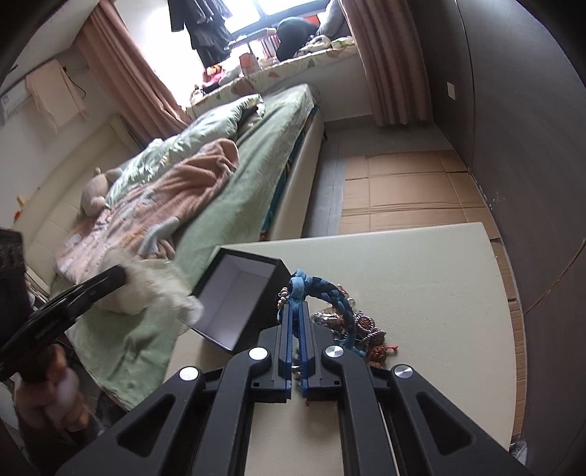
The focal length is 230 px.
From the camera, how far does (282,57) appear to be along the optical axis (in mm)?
1300

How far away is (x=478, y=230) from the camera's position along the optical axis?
0.738ft

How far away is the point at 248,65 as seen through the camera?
1328 mm

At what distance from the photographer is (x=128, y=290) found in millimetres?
163

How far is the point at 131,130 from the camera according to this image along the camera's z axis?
1754 mm

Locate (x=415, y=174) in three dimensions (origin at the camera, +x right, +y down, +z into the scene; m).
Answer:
(0.624, -0.390, 0.985)

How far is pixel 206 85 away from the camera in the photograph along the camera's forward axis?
1790 millimetres

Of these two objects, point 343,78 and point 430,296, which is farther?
point 343,78

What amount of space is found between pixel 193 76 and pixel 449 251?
2.791 meters

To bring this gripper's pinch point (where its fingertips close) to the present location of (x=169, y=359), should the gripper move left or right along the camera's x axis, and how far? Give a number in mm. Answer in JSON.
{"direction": "left", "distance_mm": 201}

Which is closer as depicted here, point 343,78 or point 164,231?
point 164,231

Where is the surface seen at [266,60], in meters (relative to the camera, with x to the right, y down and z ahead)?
(-0.274, -1.950, 1.697)

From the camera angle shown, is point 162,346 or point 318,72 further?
point 318,72

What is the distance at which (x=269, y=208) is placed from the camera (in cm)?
63.4

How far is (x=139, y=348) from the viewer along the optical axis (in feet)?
1.051

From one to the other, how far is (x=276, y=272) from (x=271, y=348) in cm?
15.8

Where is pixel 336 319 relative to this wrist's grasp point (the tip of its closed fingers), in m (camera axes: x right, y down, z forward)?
(0.046, 0.038, 0.104)

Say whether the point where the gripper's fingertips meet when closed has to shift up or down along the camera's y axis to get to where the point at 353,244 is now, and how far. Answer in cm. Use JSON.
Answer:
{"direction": "up", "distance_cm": 4.4}

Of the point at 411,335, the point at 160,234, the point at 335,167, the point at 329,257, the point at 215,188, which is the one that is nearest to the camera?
the point at 411,335

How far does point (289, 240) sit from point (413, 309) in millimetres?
208

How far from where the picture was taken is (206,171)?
0.576 metres

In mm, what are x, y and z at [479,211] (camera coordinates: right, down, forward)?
(797, -166, 704)

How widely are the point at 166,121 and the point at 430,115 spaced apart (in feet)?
7.336

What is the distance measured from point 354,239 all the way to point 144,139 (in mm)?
2564

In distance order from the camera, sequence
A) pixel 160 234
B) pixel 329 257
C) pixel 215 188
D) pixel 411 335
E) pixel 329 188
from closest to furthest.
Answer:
1. pixel 411 335
2. pixel 329 257
3. pixel 160 234
4. pixel 215 188
5. pixel 329 188

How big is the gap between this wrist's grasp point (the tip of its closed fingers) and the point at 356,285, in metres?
0.152

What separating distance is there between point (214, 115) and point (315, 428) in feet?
3.663
